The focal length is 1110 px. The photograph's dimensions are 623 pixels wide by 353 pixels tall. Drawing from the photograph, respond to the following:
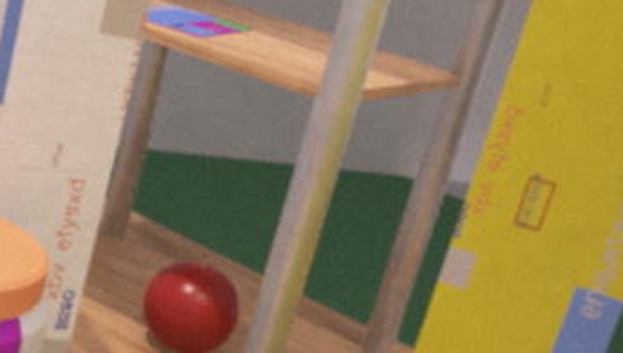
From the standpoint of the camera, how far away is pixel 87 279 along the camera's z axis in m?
0.744

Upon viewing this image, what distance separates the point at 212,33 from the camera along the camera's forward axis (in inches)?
23.97

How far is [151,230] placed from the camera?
90.0 centimetres

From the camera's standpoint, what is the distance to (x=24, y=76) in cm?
41.1

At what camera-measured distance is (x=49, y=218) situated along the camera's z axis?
1.438 feet

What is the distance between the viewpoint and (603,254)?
352 millimetres

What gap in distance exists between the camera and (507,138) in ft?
1.155
